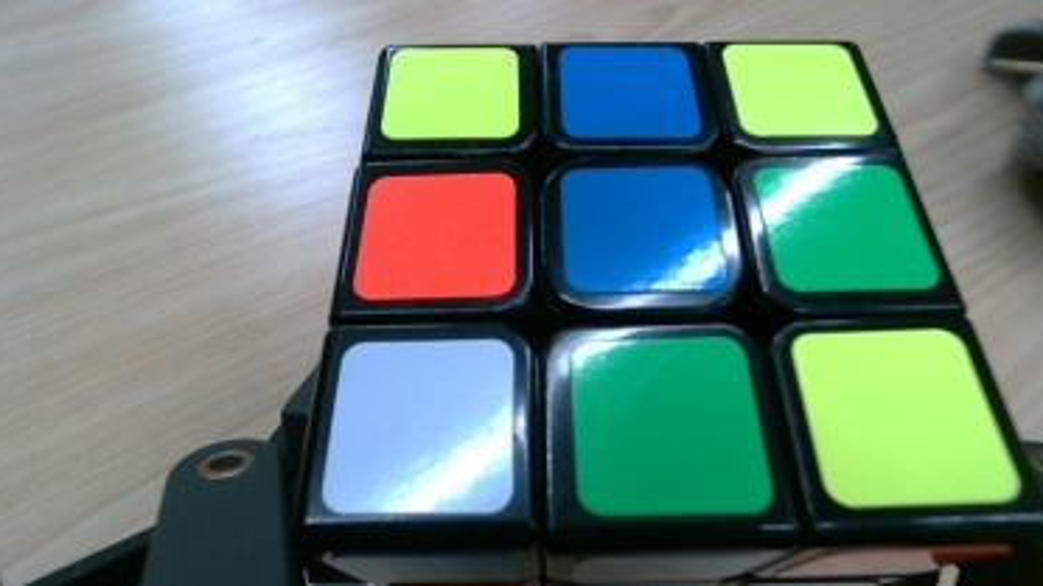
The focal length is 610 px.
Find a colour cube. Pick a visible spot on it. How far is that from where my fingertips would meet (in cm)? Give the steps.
Where the fingertips would meet: at (588, 347), depth ≈ 11.2 cm
Colour cube: at (657, 399), depth ≈ 6.2 cm
Forward = object depth - fingertip depth = 6.2 - 11.2 = -5.0 cm
Right of the fingertips ≈ 0.3 cm
Down from the fingertips ≈ 0.5 cm
Total distance = sqrt(forward^2 + right^2 + down^2) = sqrt((-5.0)^2 + 0.3^2 + 0.5^2) = 5.0 cm
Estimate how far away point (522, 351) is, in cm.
6.6
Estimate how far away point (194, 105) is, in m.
0.21
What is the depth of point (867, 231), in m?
0.07
